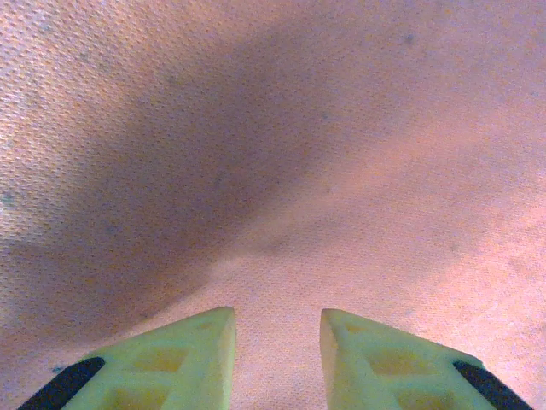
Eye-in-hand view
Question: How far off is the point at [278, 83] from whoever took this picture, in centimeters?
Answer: Around 9.2 cm

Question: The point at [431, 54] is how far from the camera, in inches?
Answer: Around 4.0 in

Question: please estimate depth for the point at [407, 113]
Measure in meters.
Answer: Around 0.106 m

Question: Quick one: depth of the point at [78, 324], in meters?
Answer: Around 0.100 m

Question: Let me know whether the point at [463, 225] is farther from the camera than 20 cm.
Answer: No

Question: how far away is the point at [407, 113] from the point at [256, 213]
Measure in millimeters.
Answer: Around 58 mm

